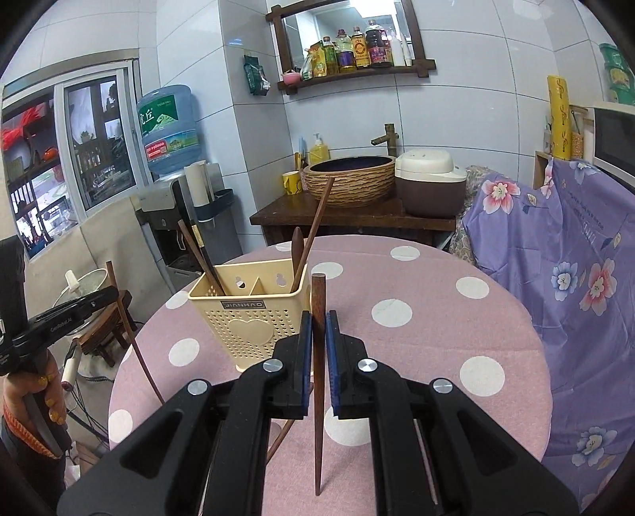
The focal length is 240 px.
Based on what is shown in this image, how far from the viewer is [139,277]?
960mm

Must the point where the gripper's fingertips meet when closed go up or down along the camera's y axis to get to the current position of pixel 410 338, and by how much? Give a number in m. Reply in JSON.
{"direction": "down", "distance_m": 0.091}

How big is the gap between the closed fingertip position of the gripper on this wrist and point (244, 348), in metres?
0.22

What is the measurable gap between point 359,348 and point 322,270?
0.46 meters

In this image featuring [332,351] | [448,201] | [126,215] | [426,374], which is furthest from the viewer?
[126,215]

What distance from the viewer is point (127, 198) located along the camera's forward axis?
34.44 inches

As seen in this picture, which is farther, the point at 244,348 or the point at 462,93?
the point at 462,93

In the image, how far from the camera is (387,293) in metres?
0.45

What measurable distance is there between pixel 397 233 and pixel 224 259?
2.569 feet

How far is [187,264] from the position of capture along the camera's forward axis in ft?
3.40

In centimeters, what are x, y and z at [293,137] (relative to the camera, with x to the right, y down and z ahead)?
(-13.3, -63.8, 120.7)

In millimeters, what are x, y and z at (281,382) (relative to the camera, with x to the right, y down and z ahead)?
(-12, 42, 72)

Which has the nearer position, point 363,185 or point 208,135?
point 363,185

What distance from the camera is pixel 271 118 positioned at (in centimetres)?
104.7

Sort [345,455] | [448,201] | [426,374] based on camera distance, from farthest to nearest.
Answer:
[448,201] → [426,374] → [345,455]

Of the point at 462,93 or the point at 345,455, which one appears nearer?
the point at 345,455

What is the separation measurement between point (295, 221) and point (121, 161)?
952mm

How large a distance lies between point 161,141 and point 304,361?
104.9 cm

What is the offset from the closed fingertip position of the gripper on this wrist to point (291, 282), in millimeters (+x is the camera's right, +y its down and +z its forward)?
(-35, -3, 182)

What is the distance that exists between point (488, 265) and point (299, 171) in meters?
0.98

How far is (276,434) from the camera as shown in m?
0.24

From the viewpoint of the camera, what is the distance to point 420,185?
0.64 meters

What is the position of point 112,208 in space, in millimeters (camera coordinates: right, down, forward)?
(-939, -219, 804)

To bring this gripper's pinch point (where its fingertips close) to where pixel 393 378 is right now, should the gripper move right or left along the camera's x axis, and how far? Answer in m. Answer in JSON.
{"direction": "right", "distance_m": 0.023}

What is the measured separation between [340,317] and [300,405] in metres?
0.36

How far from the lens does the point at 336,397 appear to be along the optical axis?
6.8 cm

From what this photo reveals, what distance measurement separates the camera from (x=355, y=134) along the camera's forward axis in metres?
1.08
